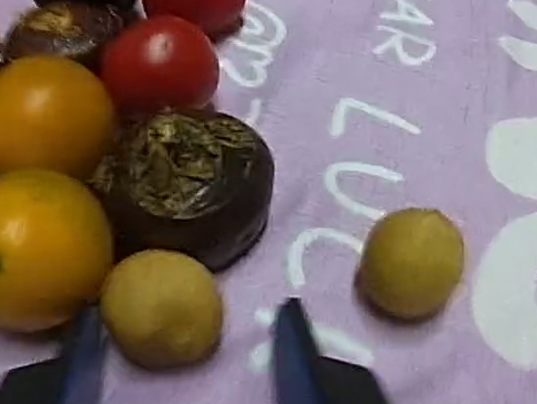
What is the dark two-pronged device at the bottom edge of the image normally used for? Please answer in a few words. Grasping and holding objects
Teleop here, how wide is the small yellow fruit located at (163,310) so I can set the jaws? 2.5 cm.
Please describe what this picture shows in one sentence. The picture shows several round, fruit-like items in yellow, orange, red and dark brown on a light purple cloth with white lettering, with the dark tips of a gripper at the bottom edge.
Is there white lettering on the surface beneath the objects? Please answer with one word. Yes
